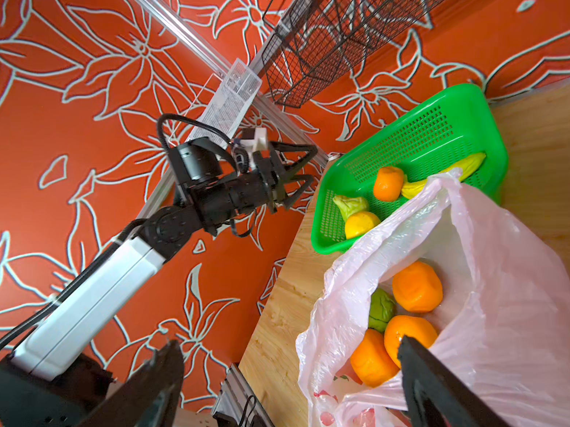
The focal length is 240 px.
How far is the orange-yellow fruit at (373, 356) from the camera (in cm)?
36.0
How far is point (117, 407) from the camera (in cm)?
6.3
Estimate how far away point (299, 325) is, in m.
0.602
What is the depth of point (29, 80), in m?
0.543
